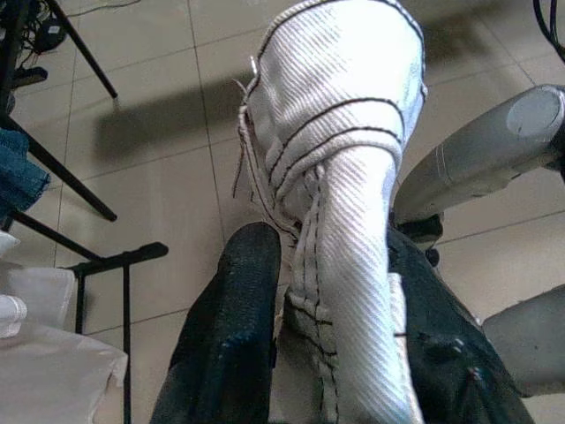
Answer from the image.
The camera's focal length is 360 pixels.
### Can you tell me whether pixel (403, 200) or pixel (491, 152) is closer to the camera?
Pixel (491, 152).

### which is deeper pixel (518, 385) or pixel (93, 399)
Pixel (93, 399).

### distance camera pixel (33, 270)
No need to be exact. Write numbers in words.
Sixty-nine centimetres.

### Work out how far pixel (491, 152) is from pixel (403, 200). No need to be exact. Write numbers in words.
Twenty centimetres.

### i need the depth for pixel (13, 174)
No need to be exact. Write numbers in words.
Fifty-five centimetres.

